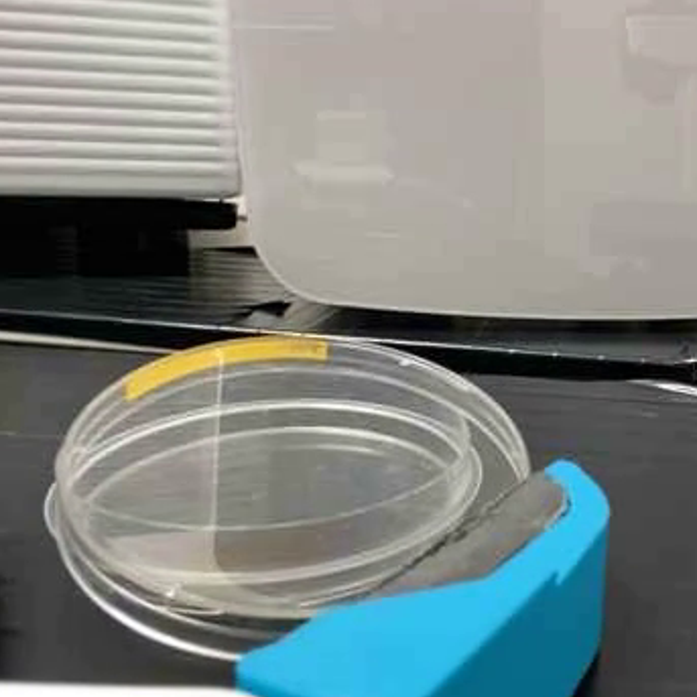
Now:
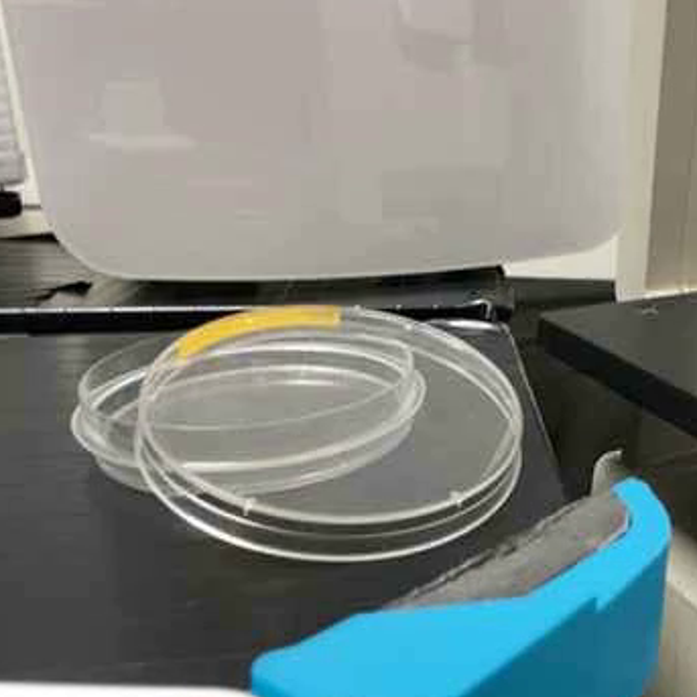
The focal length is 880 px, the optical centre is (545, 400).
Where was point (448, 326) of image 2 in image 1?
[653, 388]
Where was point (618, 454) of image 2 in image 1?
out of view
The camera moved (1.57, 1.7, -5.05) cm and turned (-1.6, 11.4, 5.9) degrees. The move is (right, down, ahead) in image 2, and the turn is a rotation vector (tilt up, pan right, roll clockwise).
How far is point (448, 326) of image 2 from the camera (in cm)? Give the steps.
Same point in image 1: (653, 388)
Lens distortion: small
With the camera's turn undone = (653, 388) rotated by (1.6, -11.4, -5.9) degrees = (474, 361)
Shift in y = 361 - 326 = 35 px
Pixels from centre = 361 - 400 = -39 px
Depth = (focal length · move down - pixels from centre · move ahead) / shift = (880 · 1.7 - (-39) · (-5.05)) / 35 = (1496 - 196.95) / 35 = 1299.05 / 35 = 37.1 cm
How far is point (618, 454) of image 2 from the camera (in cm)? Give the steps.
Same point in image 1: out of view, so can't triangulate
Estimated depth ≈ 34.2 cm
